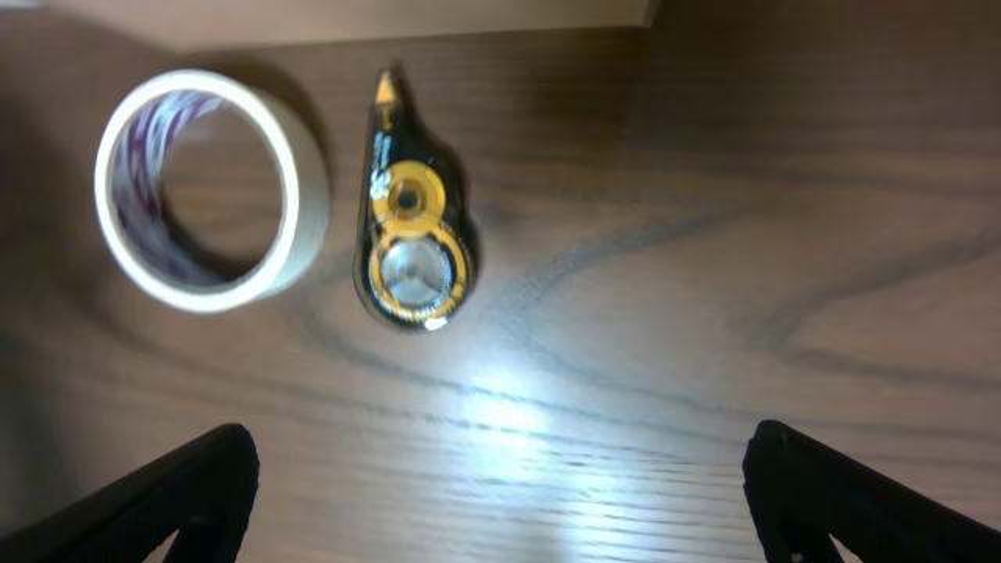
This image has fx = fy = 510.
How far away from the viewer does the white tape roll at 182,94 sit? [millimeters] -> It's roughly 195 millimeters from the lens.
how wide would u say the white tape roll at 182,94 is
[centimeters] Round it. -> Looks like 9 centimeters.
